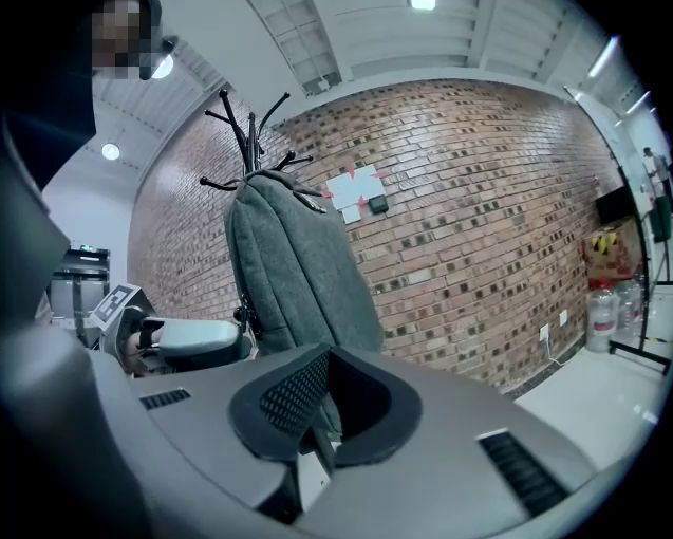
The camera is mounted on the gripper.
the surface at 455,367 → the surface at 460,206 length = 90.3 cm.
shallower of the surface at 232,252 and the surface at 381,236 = The surface at 232,252.
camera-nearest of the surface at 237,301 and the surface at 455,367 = The surface at 455,367.
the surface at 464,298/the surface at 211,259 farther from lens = The surface at 211,259.
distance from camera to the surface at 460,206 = 72.5 cm.
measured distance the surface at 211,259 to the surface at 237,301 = 50.0 cm.
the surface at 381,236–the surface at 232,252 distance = 76.6 cm.
